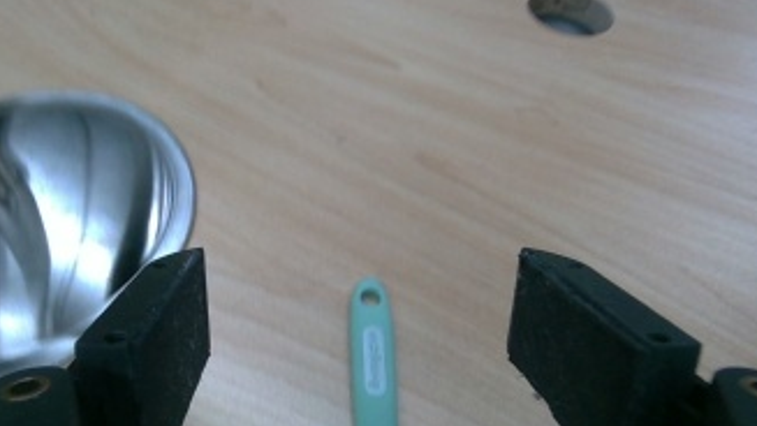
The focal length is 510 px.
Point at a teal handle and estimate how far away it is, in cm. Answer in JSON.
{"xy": [371, 329], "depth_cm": 18.0}
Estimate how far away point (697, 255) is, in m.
0.205
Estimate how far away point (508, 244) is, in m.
0.206
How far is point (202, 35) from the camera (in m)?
0.277
